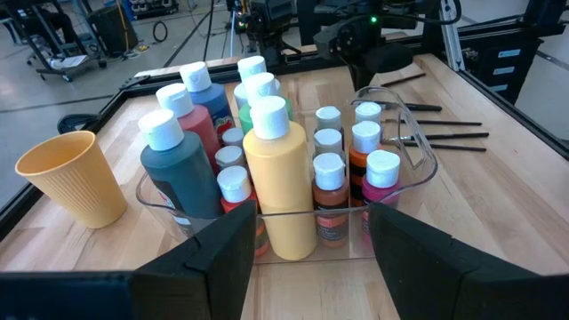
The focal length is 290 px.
To find the cup at [64, 165] in a copy of this photo rotated 180 degrees, should you look on the left or right?
Answer:
right
Printed on a clear overhead transparency and flipped over, which side of the tall yellow bottle at [276, 140] would the cup at [64, 165] show up on, left or right?
Answer:
right
